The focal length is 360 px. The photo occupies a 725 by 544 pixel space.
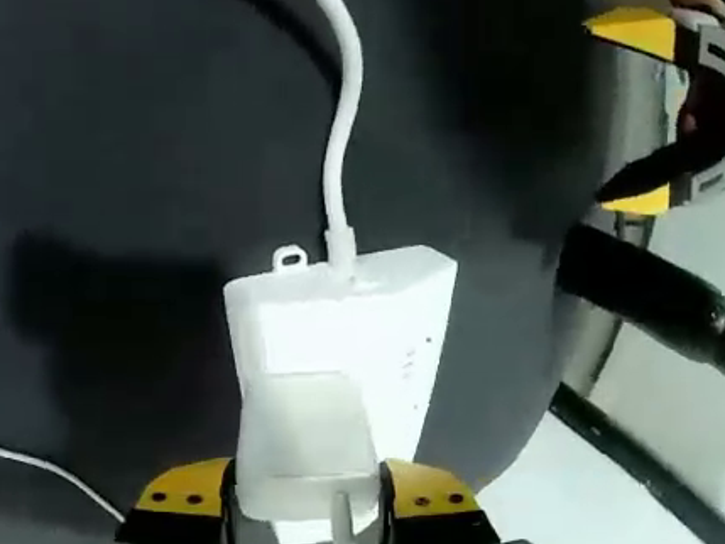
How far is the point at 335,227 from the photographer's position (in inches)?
5.65

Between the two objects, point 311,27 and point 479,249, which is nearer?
point 311,27

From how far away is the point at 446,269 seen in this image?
159mm

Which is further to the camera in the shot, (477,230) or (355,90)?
(477,230)

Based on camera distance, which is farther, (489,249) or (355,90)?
(489,249)

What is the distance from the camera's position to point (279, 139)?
12.5 centimetres

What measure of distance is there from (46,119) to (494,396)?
1.257 ft

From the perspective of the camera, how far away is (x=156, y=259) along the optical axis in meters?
0.115

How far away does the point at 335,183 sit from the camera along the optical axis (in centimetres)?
13.9

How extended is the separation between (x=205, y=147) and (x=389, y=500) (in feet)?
0.412

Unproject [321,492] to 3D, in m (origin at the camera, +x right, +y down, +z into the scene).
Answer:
(-0.010, 0.065, 0.090)

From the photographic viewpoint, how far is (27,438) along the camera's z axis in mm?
98

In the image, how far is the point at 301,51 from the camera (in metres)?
0.115

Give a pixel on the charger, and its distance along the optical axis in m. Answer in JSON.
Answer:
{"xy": [305, 441], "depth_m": 0.099}

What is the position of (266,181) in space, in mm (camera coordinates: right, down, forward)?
(-36, -35, 129)

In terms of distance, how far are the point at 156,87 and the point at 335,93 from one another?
0.223 ft

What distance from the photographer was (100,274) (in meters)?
0.104

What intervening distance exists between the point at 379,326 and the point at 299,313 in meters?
0.034
